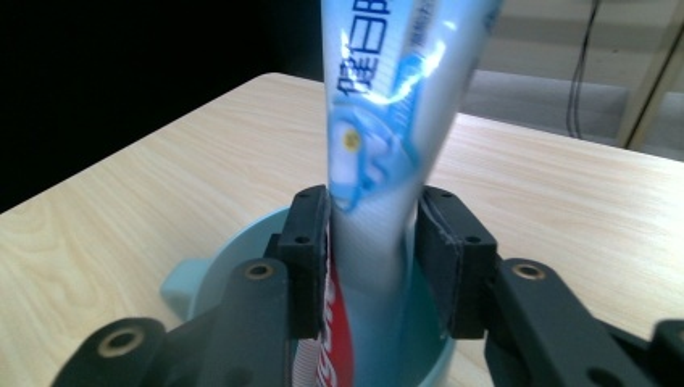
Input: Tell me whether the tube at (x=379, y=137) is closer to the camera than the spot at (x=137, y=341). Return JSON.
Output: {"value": false}
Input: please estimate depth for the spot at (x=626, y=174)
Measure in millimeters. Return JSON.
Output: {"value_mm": 266}
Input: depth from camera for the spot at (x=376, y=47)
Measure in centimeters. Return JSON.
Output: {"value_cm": 7.2}
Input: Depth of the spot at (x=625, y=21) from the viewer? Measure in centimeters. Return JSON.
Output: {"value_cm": 98.2}
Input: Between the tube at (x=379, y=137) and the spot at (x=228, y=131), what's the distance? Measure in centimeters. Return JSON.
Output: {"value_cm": 37.5}
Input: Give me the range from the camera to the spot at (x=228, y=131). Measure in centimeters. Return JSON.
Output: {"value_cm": 41.6}
